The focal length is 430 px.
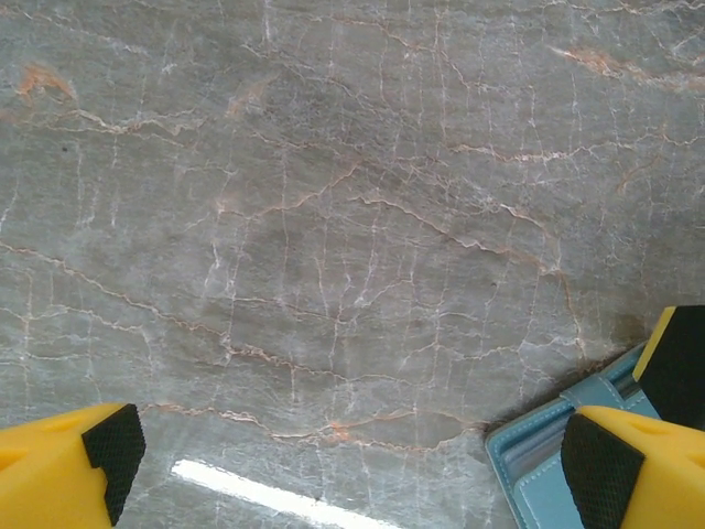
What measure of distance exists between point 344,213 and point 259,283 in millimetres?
46

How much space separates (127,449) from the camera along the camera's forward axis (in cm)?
8.9

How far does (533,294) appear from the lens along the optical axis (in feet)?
0.662

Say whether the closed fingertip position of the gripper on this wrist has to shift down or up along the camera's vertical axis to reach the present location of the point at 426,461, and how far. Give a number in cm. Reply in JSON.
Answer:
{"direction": "down", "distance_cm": 5.3}

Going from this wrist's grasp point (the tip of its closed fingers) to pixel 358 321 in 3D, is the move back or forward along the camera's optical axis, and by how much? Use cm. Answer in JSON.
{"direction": "forward", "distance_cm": 9.3}

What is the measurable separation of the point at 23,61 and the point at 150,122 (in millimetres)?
49

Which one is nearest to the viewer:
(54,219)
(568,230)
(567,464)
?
(567,464)

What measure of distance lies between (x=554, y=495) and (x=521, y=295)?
3.48 inches

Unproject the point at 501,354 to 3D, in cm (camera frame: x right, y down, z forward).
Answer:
(7.1, 4.1, 19.9)

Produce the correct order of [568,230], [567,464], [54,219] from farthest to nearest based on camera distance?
1. [568,230]
2. [54,219]
3. [567,464]

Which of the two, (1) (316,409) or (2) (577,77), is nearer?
(1) (316,409)

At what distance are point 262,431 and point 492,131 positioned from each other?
0.166 m

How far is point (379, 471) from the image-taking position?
0.189 m

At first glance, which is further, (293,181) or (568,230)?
(568,230)

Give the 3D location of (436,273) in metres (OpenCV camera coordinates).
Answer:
(0.040, 0.004, 0.193)

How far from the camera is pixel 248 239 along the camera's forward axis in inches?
7.01

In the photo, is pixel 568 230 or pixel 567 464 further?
pixel 568 230

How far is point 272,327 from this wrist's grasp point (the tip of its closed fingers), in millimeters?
93

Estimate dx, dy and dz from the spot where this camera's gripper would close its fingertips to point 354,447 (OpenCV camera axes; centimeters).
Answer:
(0.2, 4.4, 9.4)

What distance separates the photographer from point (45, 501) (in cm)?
6.7

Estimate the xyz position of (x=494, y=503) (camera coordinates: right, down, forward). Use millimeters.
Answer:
(68, 110, 199)

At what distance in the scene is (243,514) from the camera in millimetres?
179

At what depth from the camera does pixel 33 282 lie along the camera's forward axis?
0.164 m

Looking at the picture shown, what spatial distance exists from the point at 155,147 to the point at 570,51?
7.58 inches

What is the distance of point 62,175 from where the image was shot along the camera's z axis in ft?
0.542

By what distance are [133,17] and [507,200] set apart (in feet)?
0.571

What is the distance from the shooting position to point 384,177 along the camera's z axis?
0.188 meters
